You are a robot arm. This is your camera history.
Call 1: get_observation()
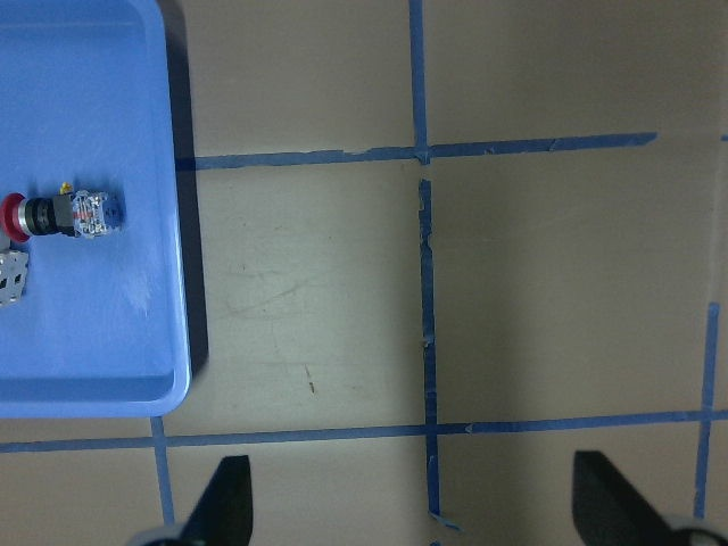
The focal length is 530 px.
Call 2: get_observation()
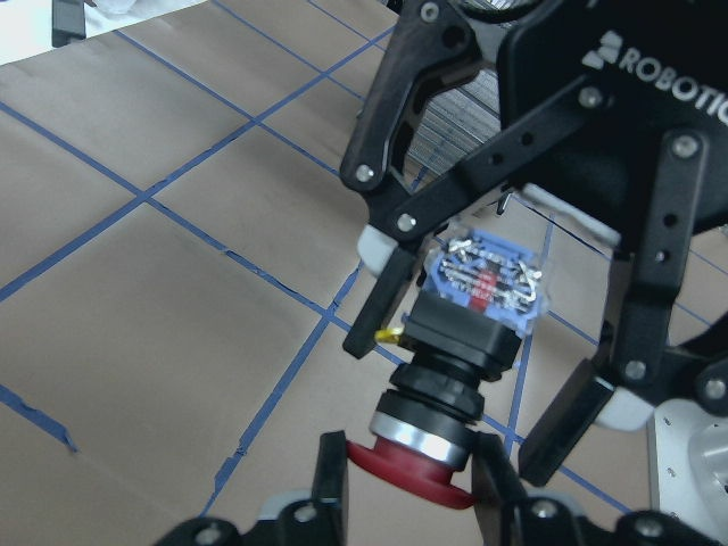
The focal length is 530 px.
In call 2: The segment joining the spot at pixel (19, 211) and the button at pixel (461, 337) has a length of fifty centimetres.
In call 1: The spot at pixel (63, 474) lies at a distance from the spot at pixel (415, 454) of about thirty-two centimetres.
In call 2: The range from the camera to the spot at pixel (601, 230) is fourteen centimetres.
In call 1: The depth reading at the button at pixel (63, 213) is forty centimetres.
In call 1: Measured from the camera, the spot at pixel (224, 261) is forty-three centimetres away.
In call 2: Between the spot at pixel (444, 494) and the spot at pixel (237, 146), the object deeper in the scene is the spot at pixel (237, 146).
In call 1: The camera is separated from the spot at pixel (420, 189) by forty-two centimetres.
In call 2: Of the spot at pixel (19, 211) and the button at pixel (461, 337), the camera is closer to the button at pixel (461, 337).
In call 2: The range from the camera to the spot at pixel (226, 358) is forty-nine centimetres.
